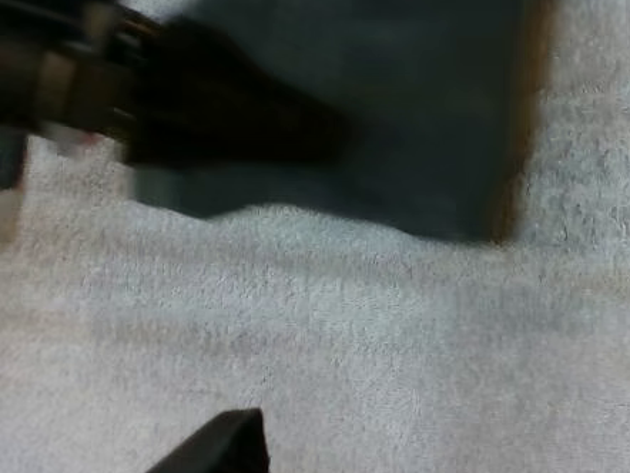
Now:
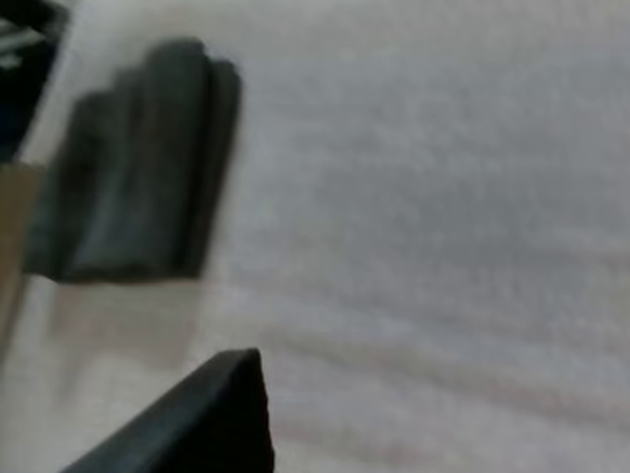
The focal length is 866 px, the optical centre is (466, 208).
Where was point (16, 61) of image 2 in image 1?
out of view
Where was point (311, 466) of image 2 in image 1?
[157, 366]
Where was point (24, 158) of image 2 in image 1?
out of view
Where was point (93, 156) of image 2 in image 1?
out of view
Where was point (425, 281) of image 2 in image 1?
hidden
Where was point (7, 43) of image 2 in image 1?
out of view
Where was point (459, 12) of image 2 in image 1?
out of view
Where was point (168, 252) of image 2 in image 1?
out of view
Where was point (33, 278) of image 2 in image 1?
out of view
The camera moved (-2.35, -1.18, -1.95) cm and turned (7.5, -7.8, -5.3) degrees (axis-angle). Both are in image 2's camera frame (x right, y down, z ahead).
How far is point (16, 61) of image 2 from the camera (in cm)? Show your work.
Same point in image 1: out of view, so can't triangulate
Estimated depth ≈ 114.9 cm
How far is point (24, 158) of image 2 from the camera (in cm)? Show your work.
Same point in image 1: out of view, so can't triangulate
Estimated depth ≈ 76.7 cm
